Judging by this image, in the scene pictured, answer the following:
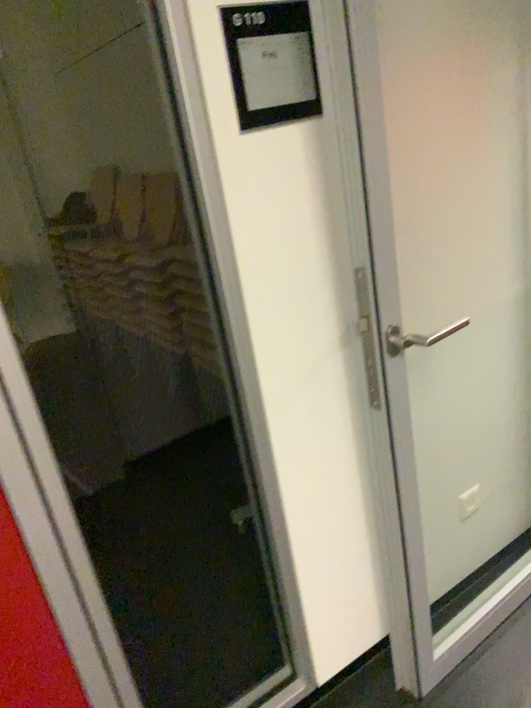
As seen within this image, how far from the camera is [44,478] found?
41.7 inches

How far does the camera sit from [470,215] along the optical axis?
1.55m

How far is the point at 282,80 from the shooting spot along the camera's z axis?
1.14 metres

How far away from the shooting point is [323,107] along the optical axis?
1126mm

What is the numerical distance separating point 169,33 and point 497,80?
902 millimetres

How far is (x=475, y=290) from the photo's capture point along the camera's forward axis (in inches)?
64.5

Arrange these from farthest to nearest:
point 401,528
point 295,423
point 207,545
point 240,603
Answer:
point 207,545
point 240,603
point 401,528
point 295,423

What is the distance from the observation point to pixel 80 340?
2678 mm

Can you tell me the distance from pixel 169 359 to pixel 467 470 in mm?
1699

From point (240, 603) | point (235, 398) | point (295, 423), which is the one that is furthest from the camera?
point (240, 603)

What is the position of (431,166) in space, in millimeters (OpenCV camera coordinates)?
(406, -438, 1434)

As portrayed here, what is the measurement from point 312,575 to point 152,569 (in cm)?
96

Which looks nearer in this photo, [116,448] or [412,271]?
[412,271]

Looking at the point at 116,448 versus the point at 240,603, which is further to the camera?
the point at 116,448

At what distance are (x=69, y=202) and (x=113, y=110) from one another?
45cm

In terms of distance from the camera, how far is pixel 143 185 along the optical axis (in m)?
2.69

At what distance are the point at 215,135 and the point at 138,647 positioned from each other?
161cm

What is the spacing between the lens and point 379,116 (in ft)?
3.62

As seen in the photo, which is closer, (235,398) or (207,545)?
(235,398)

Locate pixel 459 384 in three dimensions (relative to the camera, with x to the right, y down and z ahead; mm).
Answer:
(556, 109, 1684)

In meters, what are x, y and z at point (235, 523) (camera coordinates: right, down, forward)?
(-0.12, 0.73, 2.44)

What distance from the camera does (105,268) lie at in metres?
2.68

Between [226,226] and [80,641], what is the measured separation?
87 centimetres
